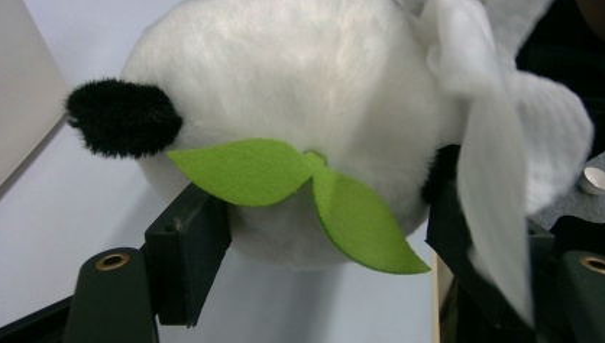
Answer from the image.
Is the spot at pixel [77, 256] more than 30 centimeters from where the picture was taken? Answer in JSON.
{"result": false}
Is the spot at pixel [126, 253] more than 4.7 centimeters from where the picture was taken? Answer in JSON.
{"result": true}
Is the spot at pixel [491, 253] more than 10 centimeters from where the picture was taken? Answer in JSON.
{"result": false}
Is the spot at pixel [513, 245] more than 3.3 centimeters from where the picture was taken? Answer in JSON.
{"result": true}
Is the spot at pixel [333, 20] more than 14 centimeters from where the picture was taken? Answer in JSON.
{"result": false}
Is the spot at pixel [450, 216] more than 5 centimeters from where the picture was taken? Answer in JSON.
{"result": true}
